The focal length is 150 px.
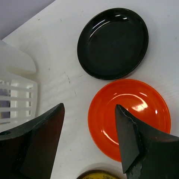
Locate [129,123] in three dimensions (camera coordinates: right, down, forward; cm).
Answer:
(2.6, 2.2, 9.2)

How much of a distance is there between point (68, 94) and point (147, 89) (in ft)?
0.572

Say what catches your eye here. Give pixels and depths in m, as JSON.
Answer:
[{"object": "black plate", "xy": [112, 42], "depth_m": 0.302}, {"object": "orange plate", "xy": [140, 99], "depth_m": 0.264}]

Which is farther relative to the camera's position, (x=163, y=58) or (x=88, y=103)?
(x=88, y=103)

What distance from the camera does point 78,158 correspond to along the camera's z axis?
0.310 m

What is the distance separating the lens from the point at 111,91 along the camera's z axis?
0.287m

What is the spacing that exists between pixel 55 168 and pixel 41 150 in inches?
11.45

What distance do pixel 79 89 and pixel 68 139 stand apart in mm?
114

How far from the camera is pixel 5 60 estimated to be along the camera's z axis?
0.983 ft

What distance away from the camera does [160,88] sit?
0.253 meters

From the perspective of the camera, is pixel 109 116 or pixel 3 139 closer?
pixel 3 139

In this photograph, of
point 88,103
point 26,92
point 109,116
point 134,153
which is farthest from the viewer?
point 26,92

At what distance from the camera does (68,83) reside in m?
0.346

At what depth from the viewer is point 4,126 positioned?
30.4cm

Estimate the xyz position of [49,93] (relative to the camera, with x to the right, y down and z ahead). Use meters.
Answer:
(-0.101, 0.009, 0.369)

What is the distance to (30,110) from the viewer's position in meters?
0.372

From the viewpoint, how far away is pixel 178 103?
238mm

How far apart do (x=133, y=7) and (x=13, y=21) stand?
341mm
